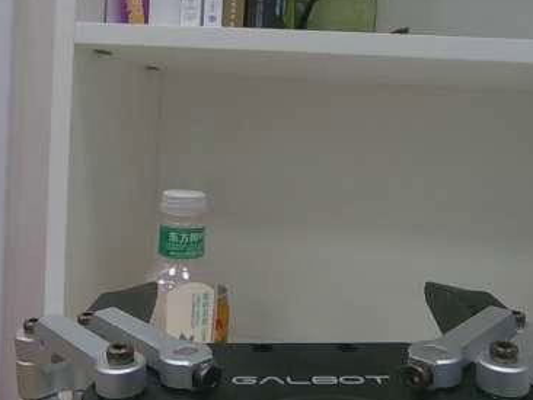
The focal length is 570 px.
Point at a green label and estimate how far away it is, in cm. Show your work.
Pixel: (181, 242)
Endpoints: (159, 242), (203, 242)
Apparent size = 203 − 159 = 44 px
Physical size ≈ 3.8 cm
Depth = focal length × physical size / apparent size = 570 × 3.8 / 44 = 49.2 cm
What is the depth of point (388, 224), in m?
0.69
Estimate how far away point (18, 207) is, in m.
0.78
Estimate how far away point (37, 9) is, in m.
0.76
